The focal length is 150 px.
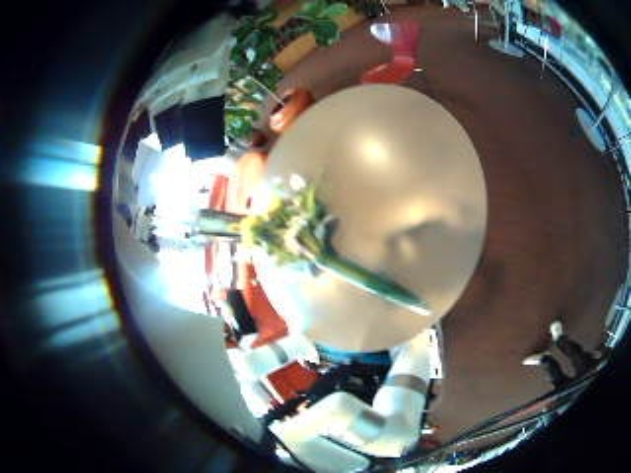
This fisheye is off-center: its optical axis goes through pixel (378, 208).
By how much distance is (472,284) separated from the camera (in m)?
0.831

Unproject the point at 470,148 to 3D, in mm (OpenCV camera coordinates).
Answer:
(201, -131, 279)

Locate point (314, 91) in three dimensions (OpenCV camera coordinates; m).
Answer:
(-1.136, -2.060, 2.036)

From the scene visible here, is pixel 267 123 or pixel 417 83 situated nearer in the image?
pixel 417 83

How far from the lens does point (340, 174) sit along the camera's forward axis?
1.306 ft

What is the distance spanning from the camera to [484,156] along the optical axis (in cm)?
94.0

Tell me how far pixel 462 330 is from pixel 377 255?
1077mm

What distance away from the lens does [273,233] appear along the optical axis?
1.024 ft

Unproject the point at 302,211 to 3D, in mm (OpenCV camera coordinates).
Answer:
(-190, 9, 342)

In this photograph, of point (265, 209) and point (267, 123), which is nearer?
point (265, 209)

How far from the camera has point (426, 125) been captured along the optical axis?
0.328m

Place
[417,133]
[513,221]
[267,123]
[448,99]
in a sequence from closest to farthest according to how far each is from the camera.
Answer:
[417,133]
[513,221]
[448,99]
[267,123]

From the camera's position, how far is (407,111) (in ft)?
1.169

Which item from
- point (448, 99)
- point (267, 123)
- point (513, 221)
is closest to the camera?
point (513, 221)

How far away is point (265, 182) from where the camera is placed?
22.37 inches

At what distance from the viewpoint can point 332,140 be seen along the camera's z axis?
43.8 cm

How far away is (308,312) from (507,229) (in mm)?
1195

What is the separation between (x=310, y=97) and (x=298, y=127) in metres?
1.375

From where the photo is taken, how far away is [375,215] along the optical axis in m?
0.338

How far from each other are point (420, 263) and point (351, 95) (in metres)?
0.586

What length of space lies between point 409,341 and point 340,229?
347 mm

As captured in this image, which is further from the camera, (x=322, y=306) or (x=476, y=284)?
(x=476, y=284)

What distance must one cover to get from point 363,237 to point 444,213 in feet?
0.609
